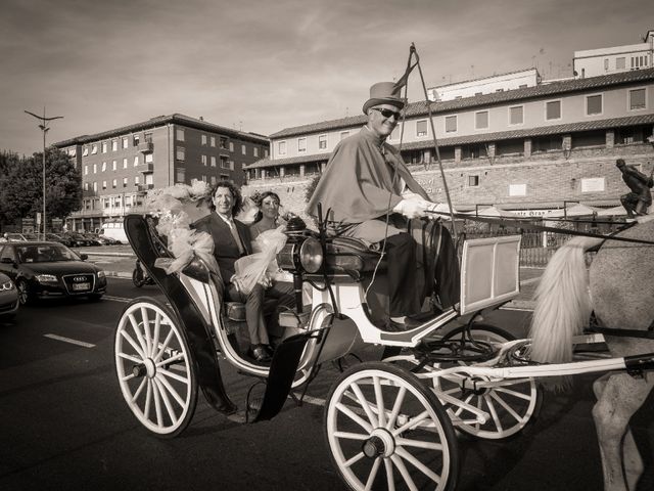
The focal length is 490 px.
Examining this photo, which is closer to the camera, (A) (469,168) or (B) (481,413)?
(B) (481,413)

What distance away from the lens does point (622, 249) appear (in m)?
2.74

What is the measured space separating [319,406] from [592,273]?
256 cm

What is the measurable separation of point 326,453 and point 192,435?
108 cm

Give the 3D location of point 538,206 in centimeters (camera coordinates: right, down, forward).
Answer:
(1475, -275, 3434)

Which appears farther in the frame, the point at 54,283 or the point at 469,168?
the point at 469,168

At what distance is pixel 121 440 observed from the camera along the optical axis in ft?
12.1

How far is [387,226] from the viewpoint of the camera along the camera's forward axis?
3006 millimetres

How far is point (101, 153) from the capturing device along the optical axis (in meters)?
66.2

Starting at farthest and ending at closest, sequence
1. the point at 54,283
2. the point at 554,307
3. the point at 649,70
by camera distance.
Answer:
the point at 649,70 > the point at 54,283 > the point at 554,307

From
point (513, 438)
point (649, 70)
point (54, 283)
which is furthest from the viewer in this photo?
point (649, 70)

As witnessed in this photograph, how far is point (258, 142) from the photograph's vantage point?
71.7 m

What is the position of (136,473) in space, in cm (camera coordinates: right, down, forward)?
(-123, 147, 318)

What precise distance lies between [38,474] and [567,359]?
3332 mm

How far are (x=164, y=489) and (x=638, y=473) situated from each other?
273cm

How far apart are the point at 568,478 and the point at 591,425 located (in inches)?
39.3

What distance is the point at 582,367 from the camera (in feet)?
8.17

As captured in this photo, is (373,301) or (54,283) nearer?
(373,301)

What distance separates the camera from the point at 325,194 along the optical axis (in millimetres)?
3346

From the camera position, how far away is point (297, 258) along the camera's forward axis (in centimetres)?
320

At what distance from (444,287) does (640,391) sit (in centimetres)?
118

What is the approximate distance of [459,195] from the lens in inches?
1479

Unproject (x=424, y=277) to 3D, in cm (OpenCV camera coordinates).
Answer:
(63, 21, 317)
